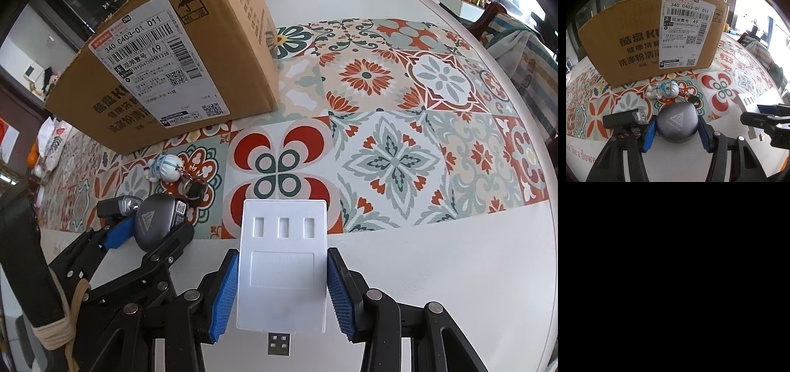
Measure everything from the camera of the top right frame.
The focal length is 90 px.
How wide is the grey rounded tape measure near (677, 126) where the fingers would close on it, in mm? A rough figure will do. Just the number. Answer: 52
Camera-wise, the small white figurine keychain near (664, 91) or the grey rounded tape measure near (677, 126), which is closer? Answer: grey rounded tape measure
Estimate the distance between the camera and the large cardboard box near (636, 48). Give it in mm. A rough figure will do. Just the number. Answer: 101
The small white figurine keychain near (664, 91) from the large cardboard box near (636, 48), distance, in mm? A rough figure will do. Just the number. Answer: 76
